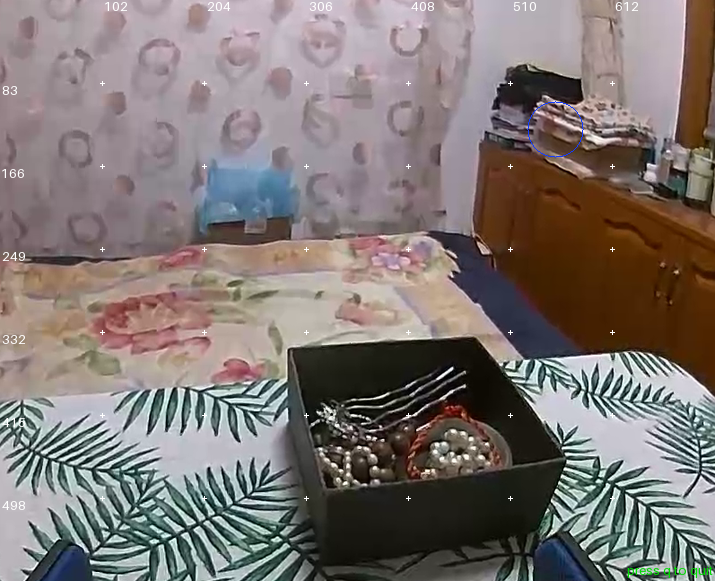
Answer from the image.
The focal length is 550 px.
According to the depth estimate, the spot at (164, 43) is six feet from the camera.
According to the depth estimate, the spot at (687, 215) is five feet from the camera.
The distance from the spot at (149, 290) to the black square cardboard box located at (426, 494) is four feet.
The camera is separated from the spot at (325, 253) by five feet.
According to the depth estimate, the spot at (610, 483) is one foot from the camera.
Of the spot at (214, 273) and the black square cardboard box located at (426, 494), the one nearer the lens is the black square cardboard box located at (426, 494).
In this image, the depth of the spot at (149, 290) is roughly four feet.
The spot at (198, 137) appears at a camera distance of seven feet.
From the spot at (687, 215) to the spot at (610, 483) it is five feet.
